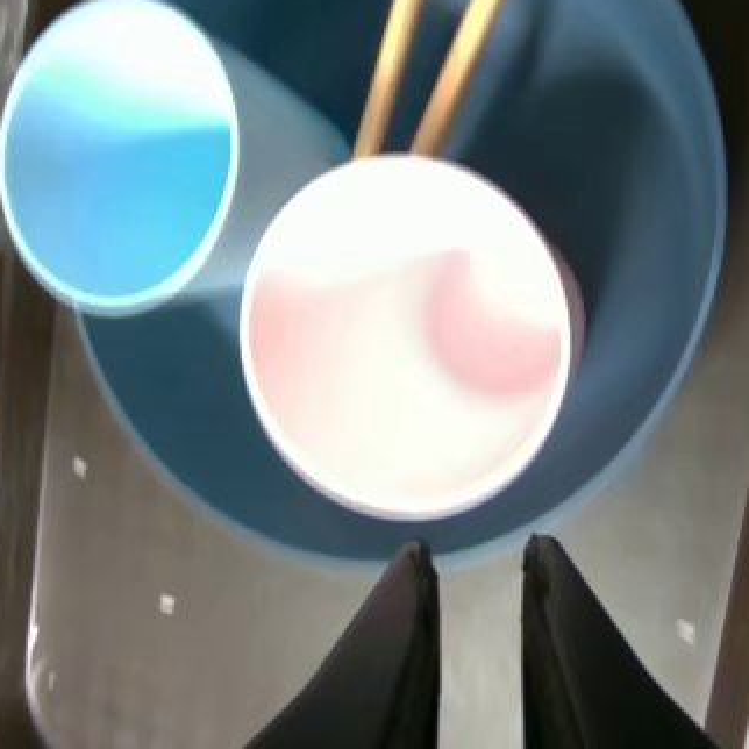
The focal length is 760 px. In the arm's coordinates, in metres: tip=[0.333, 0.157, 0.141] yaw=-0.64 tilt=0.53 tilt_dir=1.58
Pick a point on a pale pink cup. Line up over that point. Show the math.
Pale pink cup: pixel (410, 294)
Where the gripper would land: (596, 459)
Error right in the image ≈ -0.057 m
Error up in the image ≈ 0.042 m
Image right, in the arm's axes = (cos(yaw), sin(yaw)) = (cos(-0.64), sin(-0.64)) = (0.802, -0.597)
Image up, in the arm's axes = (-sin(yaw), cos(yaw)) = (0.597, 0.802)
Move = error right · image right + error up · image up = -0.057 · (0.802, -0.597) + 0.042 · (0.597, 0.802) = (-0.021, 0.068) m
Goal = tip + move = (0.333, 0.157) + (-0.021, 0.068) = (0.312, 0.225) m
Length of the move = √((-0.021)² + 0.068²) = 0.071 m
Already lined up (within 0.02 m)? 0.071 ≥ 0.02, so no
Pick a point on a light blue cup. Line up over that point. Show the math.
Light blue cup: pixel (161, 145)
Where the gripper would land: (596, 459)
Error right in the image ≈ -0.127 m
Error up in the image ≈ 0.085 m
Image right, in the arm's axes = (cos(yaw), sin(yaw)) = (cos(-0.64), sin(-0.64)) = (0.802, -0.597)
Image up, in the arm's axes = (-sin(yaw), cos(yaw)) = (0.597, 0.802)
Move = error right · image right + error up · image up = -0.127 · (0.802, -0.597) + 0.085 · (0.597, 0.802) = (-0.051, 0.144) m
Goal = tip + move = (0.333, 0.157) + (-0.051, 0.144) = (0.282, 0.301) m
Length of the move = √((-0.051)² + 0.144²) = 0.153 m
Already lined up (within 0.02 m)? 0.153 ≥ 0.02, so no
